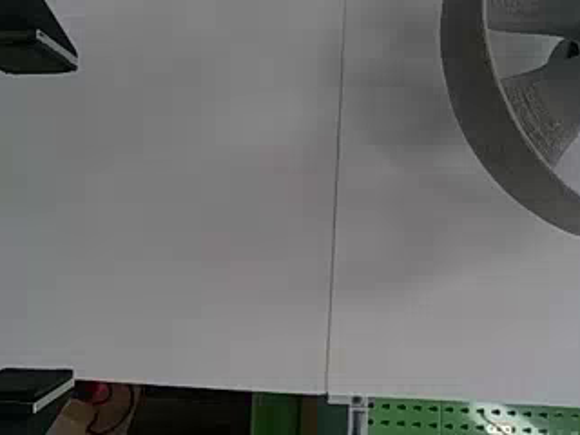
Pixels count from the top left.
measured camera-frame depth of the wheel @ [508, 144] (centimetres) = 26.3
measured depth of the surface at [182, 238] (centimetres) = 36.1
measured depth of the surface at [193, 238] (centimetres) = 36.1
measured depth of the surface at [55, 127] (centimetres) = 36.4
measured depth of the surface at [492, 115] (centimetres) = 26.1
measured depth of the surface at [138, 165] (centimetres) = 36.5
